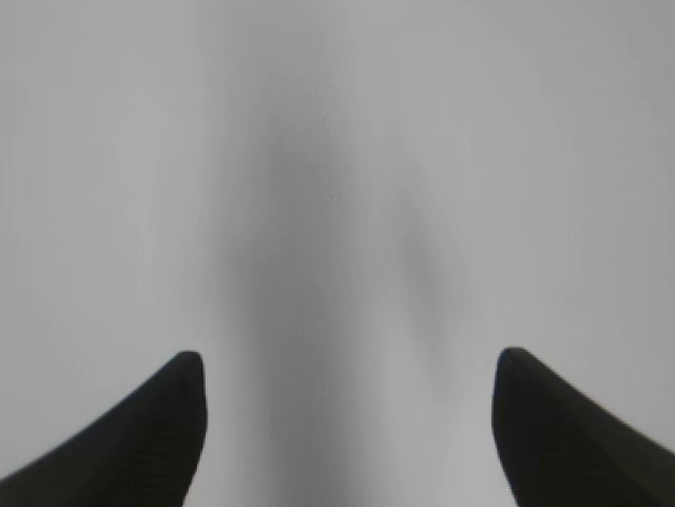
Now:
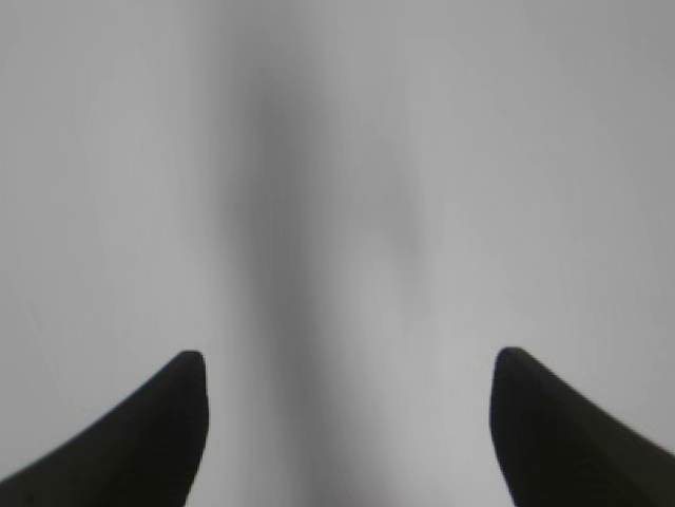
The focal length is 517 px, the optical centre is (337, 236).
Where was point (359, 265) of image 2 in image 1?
out of view
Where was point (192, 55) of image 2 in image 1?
[178, 300]
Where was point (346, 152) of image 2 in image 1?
[366, 430]
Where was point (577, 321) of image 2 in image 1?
out of view
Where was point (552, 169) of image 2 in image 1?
hidden
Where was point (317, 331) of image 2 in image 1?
out of view
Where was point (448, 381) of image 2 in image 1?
out of view
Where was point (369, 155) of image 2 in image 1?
[396, 435]
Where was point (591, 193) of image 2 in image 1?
out of view
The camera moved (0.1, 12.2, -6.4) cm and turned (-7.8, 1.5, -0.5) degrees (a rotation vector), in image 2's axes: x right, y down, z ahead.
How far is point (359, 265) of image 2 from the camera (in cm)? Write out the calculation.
Same point in image 1: out of view, so can't triangulate
Estimated depth ≈ 35.4 cm
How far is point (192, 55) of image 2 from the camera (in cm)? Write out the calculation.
Same point in image 1: (178, 300)
Lens distortion: small
Corrected for the turn = (178, 300) rotated by (7.8, -1.5, 0.5) degrees = (164, 228)
Disparity in y = 228 - 55 = 173 px
Pixels from centre = 228 - 236 = -8 px
Depth = (focal length * move down - pixels from centre * move ahead) / disparity = (517 * 12.2 - (-8) * (-6.4)) / 173 = (6307.4 - 51.2) / 173 = 6256.2 / 173 = 36.2 cm
